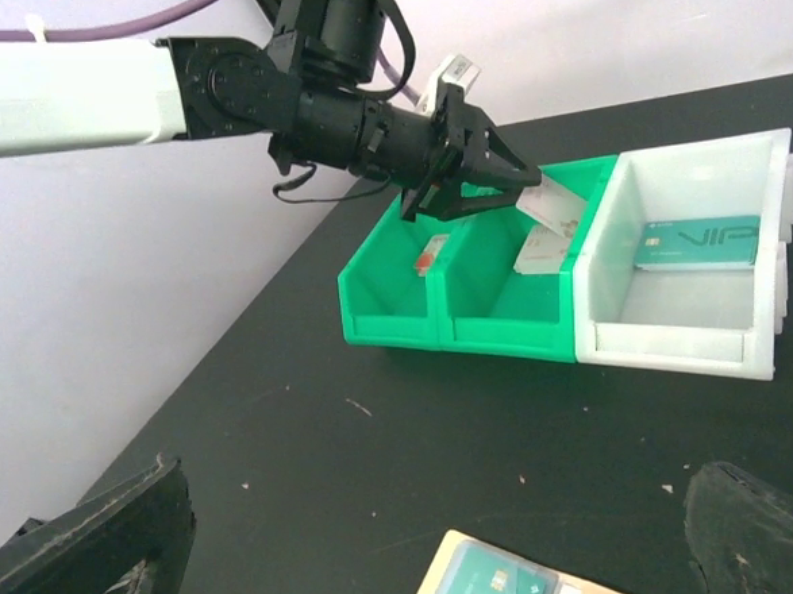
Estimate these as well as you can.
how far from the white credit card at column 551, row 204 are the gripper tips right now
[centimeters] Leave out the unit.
40.5
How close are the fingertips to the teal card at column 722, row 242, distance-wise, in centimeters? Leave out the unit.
40.9
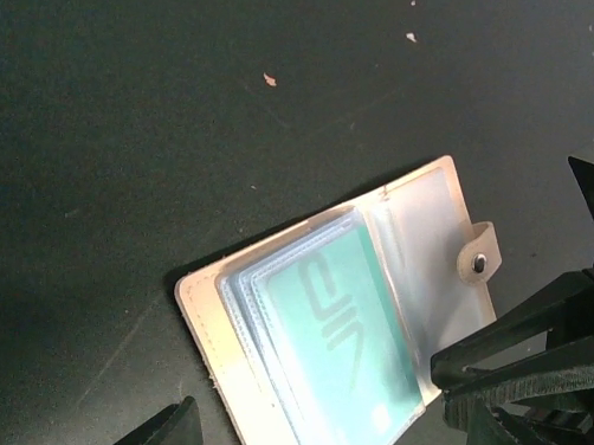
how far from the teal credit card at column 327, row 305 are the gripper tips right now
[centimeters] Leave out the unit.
8.2
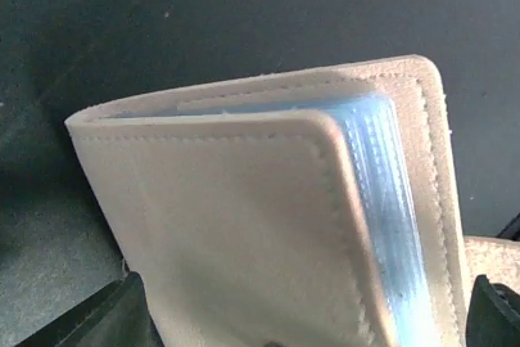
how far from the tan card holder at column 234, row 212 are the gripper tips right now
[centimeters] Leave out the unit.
2.4
